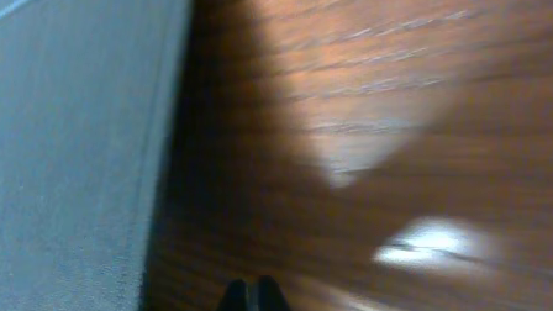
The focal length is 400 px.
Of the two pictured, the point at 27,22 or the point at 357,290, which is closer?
the point at 357,290

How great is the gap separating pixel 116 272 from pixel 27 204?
0.054m

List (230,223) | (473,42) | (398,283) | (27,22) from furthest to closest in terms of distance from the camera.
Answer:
(27,22)
(230,223)
(398,283)
(473,42)

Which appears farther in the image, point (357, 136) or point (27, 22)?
point (27, 22)

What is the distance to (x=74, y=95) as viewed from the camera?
108 mm

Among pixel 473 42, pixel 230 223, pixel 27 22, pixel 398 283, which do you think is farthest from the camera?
pixel 27 22

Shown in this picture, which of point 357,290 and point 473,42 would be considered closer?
point 473,42

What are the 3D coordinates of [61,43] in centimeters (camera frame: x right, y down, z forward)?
(-6.8, -3.5, 12.1)

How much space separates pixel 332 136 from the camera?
8.5cm

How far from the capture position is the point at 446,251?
3.04 inches

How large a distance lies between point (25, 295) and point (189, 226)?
0.049 meters

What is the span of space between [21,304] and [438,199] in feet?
0.357

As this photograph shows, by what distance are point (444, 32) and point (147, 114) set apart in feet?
0.193

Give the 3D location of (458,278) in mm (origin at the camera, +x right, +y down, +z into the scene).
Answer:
(34, 23, 77)

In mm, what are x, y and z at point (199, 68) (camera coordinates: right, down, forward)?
(-20, -23, 104)

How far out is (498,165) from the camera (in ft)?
0.222

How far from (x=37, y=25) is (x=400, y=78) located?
12.9cm

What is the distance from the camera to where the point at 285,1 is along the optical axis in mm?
83

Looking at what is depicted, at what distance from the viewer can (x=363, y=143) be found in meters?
0.081

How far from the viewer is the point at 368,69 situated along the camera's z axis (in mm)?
76

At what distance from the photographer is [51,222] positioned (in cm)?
10.2

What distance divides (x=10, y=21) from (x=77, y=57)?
0.244 feet

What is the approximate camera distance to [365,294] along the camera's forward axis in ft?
0.299
